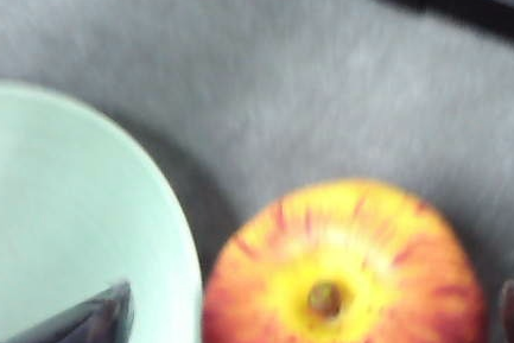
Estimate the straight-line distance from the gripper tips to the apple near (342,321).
2.0 cm in a straight line.
